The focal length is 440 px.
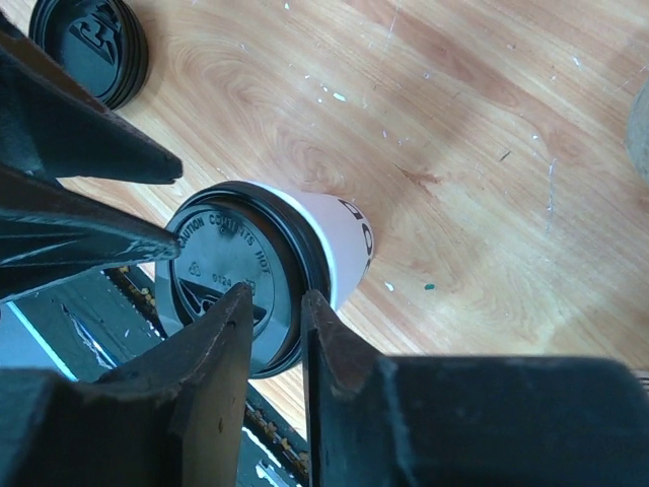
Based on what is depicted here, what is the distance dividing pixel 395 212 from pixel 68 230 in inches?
7.52

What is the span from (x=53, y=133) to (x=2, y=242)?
0.149ft

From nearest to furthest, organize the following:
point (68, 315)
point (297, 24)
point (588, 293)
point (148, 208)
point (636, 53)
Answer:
1. point (636, 53)
2. point (588, 293)
3. point (297, 24)
4. point (148, 208)
5. point (68, 315)

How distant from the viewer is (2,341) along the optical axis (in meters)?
0.453

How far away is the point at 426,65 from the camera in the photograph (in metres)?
0.257

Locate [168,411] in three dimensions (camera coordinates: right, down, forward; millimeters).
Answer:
(-22, 24, 60)

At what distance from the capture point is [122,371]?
7.4 centimetres

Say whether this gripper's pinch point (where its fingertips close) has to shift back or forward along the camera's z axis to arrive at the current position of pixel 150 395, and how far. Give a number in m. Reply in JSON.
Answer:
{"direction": "back", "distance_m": 0.096}

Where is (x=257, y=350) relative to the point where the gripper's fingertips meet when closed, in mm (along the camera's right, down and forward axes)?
(-11, 27, 29)

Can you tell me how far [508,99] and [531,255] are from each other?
0.286ft

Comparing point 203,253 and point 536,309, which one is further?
point 536,309

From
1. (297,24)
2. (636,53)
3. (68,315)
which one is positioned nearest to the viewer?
(636,53)

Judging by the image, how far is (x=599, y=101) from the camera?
0.230 metres

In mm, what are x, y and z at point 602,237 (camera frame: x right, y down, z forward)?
(146, -3, 239)

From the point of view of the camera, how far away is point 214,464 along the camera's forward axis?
0.303ft

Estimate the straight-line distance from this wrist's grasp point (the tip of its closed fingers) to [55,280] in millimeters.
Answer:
84

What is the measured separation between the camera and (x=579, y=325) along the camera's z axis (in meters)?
0.250

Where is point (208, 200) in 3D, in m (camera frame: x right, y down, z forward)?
(-0.050, -0.019, 0.184)

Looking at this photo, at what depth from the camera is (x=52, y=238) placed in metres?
0.138

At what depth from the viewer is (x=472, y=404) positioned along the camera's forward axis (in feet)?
0.109

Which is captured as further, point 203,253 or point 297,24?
point 297,24

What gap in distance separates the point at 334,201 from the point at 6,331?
1.379 ft

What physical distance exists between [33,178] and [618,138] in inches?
10.27

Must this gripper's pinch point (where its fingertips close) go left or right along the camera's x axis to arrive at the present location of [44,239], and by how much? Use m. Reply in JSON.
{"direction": "left", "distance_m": 0.076}

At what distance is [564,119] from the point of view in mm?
237

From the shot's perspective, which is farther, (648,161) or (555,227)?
(555,227)

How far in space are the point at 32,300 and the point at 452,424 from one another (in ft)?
1.629
